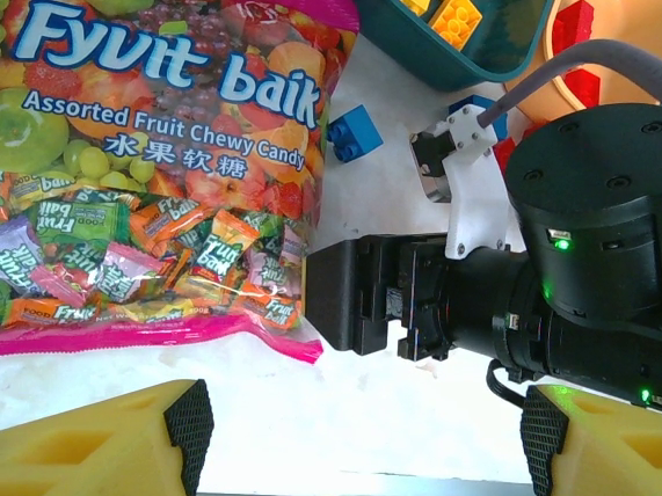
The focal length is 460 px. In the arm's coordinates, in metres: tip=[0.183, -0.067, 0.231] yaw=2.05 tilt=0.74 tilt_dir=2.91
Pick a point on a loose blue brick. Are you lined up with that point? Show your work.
Loose blue brick: at (354, 131)
Spot straight below the gripper: (193, 320)
Offset right in the picture: about 0.101 m
Offset up in the picture: about 0.127 m
Picture right, in the arm's axes = (cos(yaw), sin(yaw)) = (cos(2.05), sin(2.05)) = (-0.461, 0.887)
Picture up, in the arm's axes = (-sin(yaw), cos(yaw)) = (-0.887, -0.461)
Move = offset right * picture right + offset up * picture up = 0.101 * (-0.461, 0.887) + 0.127 * (-0.887, -0.461) = (-0.159, 0.031) m
Target = tip + move = (0.183, -0.067) + (-0.159, 0.031) = (0.024, -0.036) m
Length of the move = sqrt((-0.159)^2 + 0.031^2) = 0.162 m
Lined up (within 0.02 m)? 0.162 >= 0.02, so no
